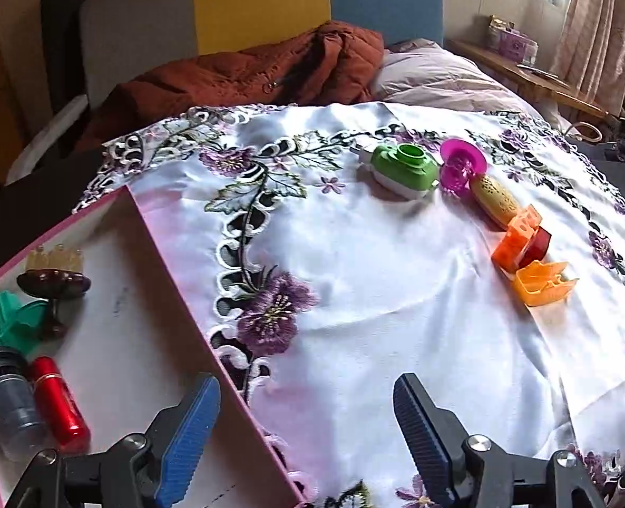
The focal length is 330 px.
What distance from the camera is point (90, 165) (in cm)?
36.8

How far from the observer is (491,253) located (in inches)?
10.09

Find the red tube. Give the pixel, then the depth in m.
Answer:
(60, 405), 0.136 m

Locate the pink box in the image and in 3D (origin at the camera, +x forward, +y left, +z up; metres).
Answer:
[128, 309], at (0.208, 0.135, -0.038)

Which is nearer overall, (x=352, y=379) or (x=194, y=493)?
(x=194, y=493)

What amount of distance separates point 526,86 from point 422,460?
1.086 meters

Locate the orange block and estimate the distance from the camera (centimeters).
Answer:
(516,239), 22.6 centimeters

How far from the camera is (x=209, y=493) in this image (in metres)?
0.130

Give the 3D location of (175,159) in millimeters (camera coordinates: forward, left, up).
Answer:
(348, 160, 115)

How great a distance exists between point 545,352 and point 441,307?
0.090 meters

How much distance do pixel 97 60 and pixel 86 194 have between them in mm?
738

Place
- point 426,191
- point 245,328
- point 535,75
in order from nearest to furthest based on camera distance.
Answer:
1. point 245,328
2. point 426,191
3. point 535,75

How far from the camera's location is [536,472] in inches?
2.19

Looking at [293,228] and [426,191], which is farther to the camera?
[426,191]

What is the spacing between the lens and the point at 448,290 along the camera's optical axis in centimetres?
22.6

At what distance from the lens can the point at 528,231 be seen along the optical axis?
0.738ft

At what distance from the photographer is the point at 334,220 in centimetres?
27.1

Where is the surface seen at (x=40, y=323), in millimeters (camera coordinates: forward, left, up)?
(182, 212, -47)

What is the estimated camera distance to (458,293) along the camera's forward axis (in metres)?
0.224

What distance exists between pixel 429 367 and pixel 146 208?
0.280m

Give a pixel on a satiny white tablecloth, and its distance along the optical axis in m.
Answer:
[366, 323], 0.204 m
